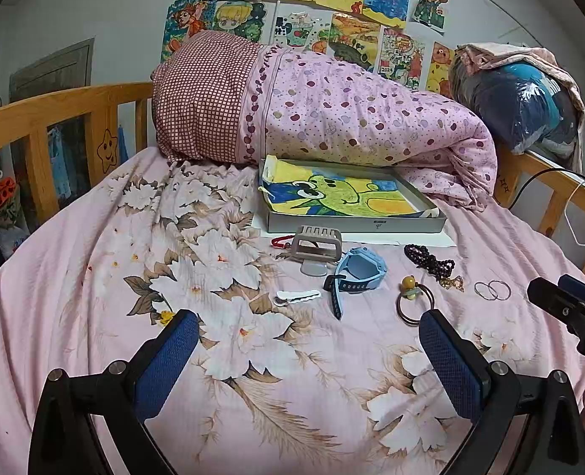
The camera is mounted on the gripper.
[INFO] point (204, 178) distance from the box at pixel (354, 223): 33.4 centimetres
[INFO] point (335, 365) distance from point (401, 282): 16.5 centimetres
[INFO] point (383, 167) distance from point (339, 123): 19.1 centimetres
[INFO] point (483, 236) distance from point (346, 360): 43.6 centimetres
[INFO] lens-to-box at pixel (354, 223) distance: 40.3 centimetres
